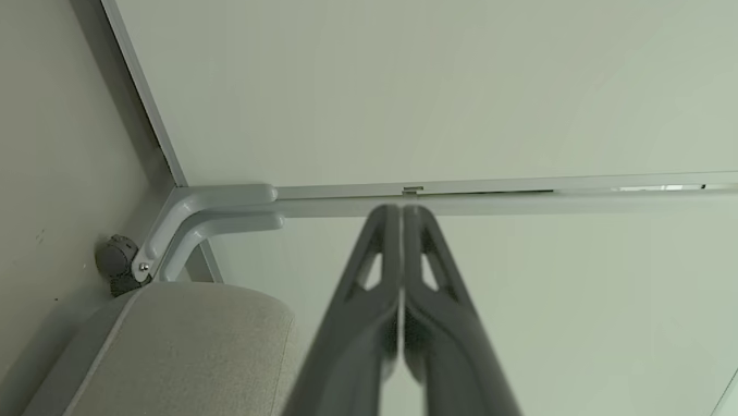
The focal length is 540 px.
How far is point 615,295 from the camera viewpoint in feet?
3.495

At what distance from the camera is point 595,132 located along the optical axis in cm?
82.1

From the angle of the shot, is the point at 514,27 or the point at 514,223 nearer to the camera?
the point at 514,27

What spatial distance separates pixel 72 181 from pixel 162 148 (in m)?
0.175

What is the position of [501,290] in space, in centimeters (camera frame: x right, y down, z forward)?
(26.9, 16.6, 107.5)

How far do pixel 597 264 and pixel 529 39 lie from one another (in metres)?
0.491

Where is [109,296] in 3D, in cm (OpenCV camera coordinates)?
(-40.4, 13.9, 84.5)

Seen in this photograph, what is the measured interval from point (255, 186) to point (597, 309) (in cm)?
73.2

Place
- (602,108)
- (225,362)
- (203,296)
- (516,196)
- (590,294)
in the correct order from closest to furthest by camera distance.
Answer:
(225,362)
(203,296)
(602,108)
(516,196)
(590,294)

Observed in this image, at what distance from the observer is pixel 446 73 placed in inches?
30.55

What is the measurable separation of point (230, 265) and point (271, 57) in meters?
0.470

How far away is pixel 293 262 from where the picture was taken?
1062 millimetres

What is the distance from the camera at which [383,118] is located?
0.833 metres

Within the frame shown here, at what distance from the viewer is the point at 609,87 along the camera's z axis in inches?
30.25

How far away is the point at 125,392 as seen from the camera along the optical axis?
593mm

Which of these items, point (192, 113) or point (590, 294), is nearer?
point (192, 113)

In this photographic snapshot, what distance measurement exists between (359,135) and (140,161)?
39.7 cm

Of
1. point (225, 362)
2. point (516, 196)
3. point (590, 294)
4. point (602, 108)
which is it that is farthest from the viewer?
point (590, 294)

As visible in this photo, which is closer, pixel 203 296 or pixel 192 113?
pixel 203 296

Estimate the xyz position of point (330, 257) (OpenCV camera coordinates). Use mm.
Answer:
(-73, 97, 1044)

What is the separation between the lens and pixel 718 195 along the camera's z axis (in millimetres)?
876

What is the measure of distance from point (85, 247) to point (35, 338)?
0.150 meters

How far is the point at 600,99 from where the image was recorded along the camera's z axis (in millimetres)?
782
